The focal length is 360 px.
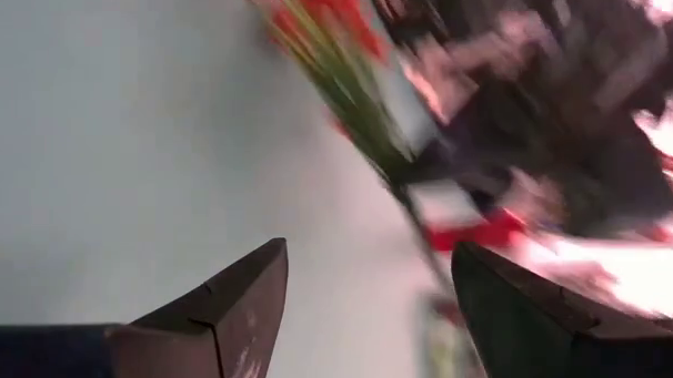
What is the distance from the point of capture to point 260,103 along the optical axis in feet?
0.920

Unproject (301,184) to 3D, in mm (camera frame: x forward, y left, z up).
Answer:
(300, 29, 4)

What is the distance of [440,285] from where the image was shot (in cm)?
50.9

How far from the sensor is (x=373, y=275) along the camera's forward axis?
36.1cm

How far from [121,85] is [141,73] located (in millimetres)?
15

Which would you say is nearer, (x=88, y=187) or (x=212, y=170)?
(x=88, y=187)

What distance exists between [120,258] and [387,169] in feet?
0.493

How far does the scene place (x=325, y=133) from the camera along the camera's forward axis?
0.348m

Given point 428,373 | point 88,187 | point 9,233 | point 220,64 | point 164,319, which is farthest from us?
point 428,373

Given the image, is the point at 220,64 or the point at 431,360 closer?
the point at 220,64

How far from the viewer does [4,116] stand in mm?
147

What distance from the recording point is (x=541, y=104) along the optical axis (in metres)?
0.183

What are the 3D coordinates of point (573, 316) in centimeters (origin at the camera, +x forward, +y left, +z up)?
(6.2, -4.2, -2.3)

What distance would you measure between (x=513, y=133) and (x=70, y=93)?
22.2 centimetres

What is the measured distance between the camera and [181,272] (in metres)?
0.194

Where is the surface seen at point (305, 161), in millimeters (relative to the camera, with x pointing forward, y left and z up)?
(313, 26, 24)

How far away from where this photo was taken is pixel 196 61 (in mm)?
237

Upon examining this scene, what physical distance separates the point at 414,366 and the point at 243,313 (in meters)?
0.371

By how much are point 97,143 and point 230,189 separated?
81 millimetres

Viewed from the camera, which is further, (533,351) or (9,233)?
(9,233)

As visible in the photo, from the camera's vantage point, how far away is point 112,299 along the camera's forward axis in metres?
0.162

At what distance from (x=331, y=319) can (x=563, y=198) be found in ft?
0.615

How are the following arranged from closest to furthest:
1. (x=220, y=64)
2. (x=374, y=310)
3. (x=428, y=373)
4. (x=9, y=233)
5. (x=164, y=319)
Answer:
(x=164, y=319) → (x=9, y=233) → (x=220, y=64) → (x=374, y=310) → (x=428, y=373)
